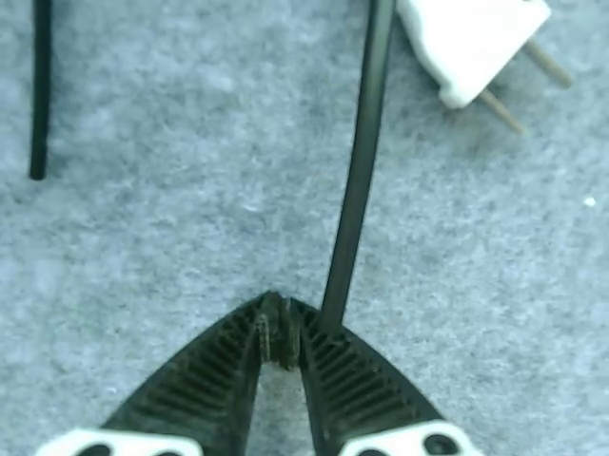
Going straight from the white plug near (476, 43) to the spot at (109, 42) covers 78mm.
The depth of the spot at (427, 416) is 81mm.
Along the optical axis, the spot at (441, 377) is offset behind the white plug near (476, 43) by 41mm.
A string stretched from the spot at (427, 416) to the spot at (441, 377) would measure 47mm.
A string stretched from the spot at (304, 150) to the spot at (264, 336) would measure 47mm.
Along the camera's viewing axis, the spot at (304, 150) is 103mm out.
The spot at (477, 257) lies at roughly 113mm from the camera.
The camera's distance to the spot at (375, 372) comes out to 92mm.
